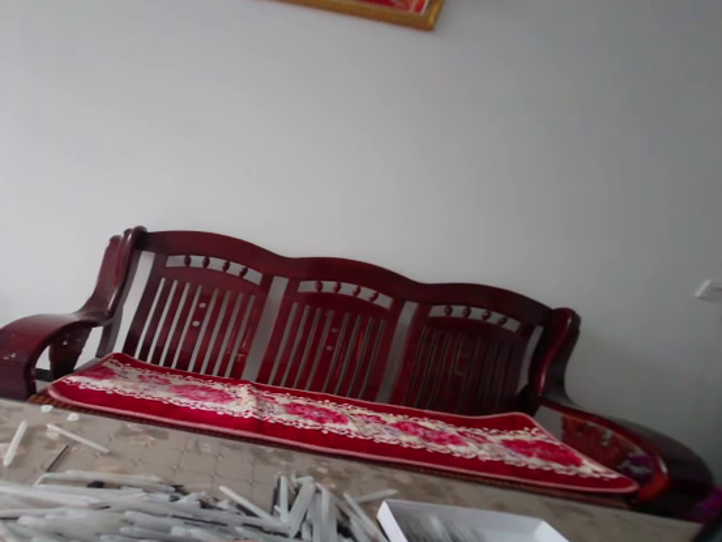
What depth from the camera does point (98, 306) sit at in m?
1.282

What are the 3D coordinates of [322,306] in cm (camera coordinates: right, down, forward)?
(-14.0, 17.2, 151.8)

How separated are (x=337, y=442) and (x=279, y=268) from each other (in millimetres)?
815

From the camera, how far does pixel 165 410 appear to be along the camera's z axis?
87.1 centimetres

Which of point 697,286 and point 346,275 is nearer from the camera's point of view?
point 346,275

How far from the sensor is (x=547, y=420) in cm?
161.7

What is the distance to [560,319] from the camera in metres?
1.709

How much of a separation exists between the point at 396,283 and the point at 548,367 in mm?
704

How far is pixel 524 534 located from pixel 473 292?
47.49 inches

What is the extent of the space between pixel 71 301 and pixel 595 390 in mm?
1979

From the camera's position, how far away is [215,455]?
56.2cm

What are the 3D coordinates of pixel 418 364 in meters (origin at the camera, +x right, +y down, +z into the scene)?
(0.213, 0.471, 1.596)

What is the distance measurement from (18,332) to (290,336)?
2.833 feet

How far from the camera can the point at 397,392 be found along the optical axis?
153.1 centimetres

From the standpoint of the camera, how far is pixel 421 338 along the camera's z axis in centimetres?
162.4

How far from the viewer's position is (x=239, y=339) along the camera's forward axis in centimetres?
138.1

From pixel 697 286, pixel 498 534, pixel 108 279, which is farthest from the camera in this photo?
pixel 697 286

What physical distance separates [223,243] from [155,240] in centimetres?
24.2

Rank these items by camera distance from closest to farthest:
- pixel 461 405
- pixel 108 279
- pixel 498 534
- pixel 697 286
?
pixel 498 534
pixel 108 279
pixel 461 405
pixel 697 286

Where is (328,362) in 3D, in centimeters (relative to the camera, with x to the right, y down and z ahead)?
(-11.4, 43.9, 147.9)

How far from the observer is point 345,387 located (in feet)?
4.850

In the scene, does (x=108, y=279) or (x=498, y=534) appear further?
(x=108, y=279)

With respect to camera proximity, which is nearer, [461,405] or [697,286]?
[461,405]
